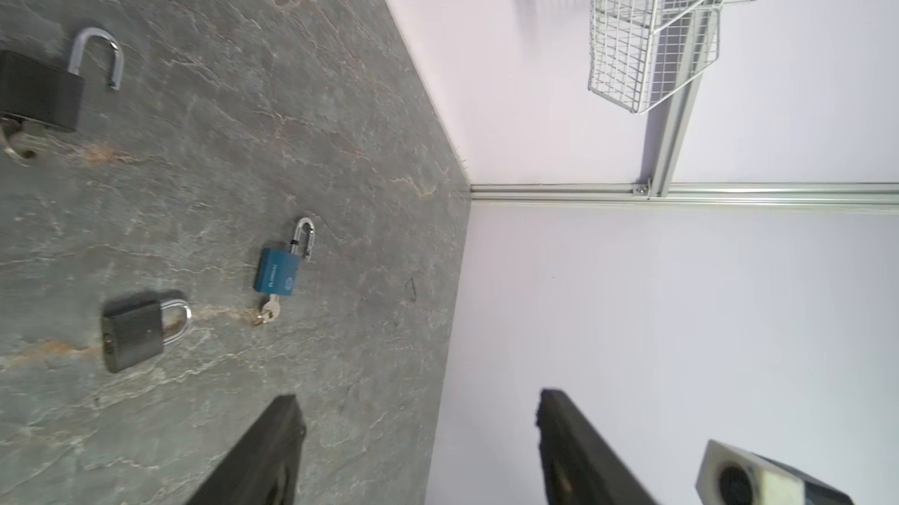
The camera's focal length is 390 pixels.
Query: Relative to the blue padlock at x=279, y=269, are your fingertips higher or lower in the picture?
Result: lower
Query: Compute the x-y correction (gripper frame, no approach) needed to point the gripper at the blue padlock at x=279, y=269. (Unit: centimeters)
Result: left 11.1, then down 11.2
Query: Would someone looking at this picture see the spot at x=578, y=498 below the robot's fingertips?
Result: yes
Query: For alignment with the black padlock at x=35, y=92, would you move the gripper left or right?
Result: left
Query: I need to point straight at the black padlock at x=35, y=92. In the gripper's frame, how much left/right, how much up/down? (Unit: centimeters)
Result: left 18.2, then up 4.7
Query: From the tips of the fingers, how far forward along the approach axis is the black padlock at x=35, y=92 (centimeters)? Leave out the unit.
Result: 13.0
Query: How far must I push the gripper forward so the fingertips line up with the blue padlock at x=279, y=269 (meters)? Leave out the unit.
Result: 0.210
